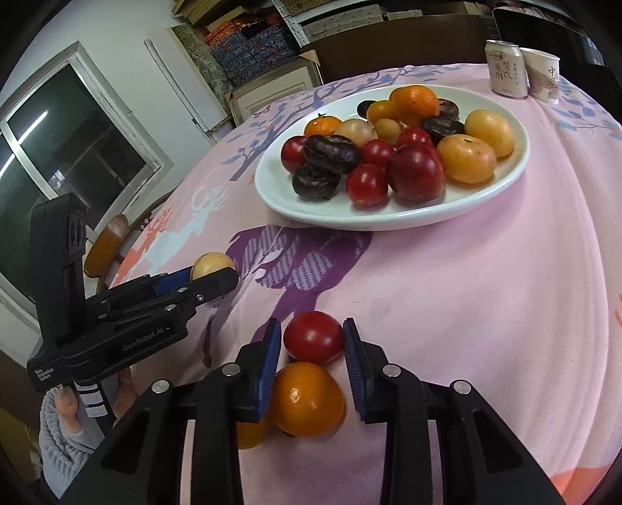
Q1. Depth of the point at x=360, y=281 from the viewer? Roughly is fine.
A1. 15 cm

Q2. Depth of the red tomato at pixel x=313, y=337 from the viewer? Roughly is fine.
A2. 11 cm

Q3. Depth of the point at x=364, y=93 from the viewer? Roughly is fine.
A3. 25 cm

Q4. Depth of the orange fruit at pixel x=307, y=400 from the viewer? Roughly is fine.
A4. 9 cm

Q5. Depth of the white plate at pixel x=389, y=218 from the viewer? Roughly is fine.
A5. 11 cm

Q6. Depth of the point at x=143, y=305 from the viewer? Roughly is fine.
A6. 12 cm

